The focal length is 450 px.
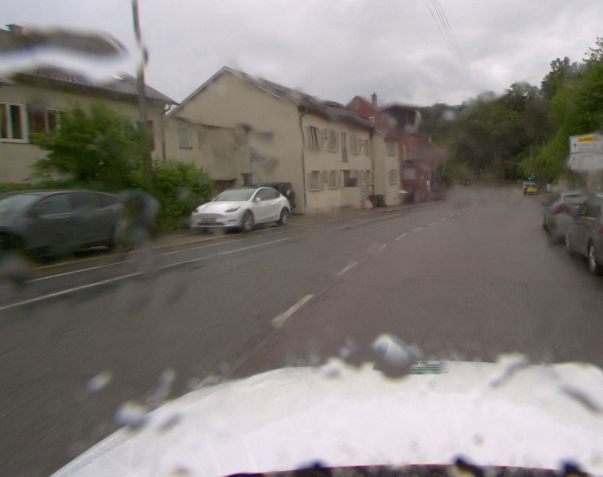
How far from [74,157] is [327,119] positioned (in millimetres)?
18845

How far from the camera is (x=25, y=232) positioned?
32.0 feet

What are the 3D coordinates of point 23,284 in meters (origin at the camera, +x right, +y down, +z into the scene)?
(-4.28, 0.66, 8.61)

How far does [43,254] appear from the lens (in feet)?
33.7

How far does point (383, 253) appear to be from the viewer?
33.9 feet

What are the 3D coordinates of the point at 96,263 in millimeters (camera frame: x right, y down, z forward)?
(-4048, 450, 10744)

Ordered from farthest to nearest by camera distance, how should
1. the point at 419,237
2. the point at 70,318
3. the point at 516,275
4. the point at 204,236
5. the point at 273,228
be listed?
1. the point at 273,228
2. the point at 204,236
3. the point at 419,237
4. the point at 516,275
5. the point at 70,318

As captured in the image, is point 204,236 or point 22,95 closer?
point 204,236

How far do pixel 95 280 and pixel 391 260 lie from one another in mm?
5313

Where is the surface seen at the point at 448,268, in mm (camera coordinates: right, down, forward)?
(2799, 571, 8248)

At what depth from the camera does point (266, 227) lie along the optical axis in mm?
17911

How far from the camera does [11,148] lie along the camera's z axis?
18651mm

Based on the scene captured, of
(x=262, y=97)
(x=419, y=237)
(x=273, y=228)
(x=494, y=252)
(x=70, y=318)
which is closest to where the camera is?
(x=70, y=318)

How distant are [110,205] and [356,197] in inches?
919

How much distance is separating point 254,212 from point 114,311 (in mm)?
10775

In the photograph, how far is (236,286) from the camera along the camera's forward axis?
7618mm

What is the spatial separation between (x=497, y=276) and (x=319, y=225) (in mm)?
12142

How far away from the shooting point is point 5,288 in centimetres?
842

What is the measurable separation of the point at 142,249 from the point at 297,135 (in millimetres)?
17142

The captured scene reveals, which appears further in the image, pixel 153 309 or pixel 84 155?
pixel 84 155

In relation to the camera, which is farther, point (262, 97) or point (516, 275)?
point (262, 97)

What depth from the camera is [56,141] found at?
1426 centimetres

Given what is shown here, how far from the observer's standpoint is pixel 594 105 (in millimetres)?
30028
